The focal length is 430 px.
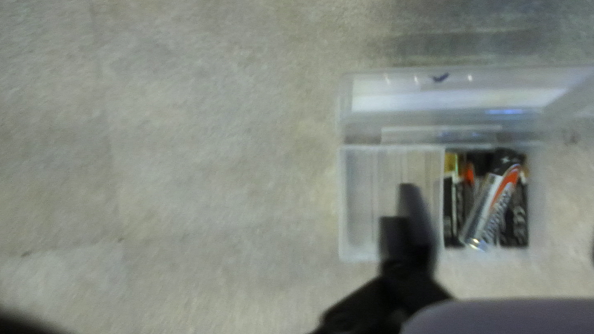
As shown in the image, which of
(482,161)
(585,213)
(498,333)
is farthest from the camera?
(585,213)

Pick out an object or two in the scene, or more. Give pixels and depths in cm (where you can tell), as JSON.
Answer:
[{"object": "clear plastic container", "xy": [360, 203]}, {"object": "silver-and-orange battery", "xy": [490, 206], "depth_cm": 19.1}]

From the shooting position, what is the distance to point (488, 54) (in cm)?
22.0

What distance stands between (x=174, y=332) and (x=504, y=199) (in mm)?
184

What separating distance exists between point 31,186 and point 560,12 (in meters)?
0.30

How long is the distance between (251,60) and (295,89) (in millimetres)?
28

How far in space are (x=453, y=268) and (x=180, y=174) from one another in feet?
0.51

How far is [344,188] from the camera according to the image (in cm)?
22.6

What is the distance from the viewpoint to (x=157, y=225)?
236 mm

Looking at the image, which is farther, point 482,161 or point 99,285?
point 99,285

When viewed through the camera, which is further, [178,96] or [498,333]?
[178,96]

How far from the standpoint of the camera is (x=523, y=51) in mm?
219

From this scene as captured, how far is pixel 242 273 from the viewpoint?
0.23 meters

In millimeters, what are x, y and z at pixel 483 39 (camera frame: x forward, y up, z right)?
(221, 67, 99)

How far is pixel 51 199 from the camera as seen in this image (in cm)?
24.2

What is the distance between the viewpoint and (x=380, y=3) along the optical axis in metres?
0.23

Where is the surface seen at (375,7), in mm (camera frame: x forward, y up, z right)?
(227, 85, 42)

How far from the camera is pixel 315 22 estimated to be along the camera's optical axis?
23.0cm
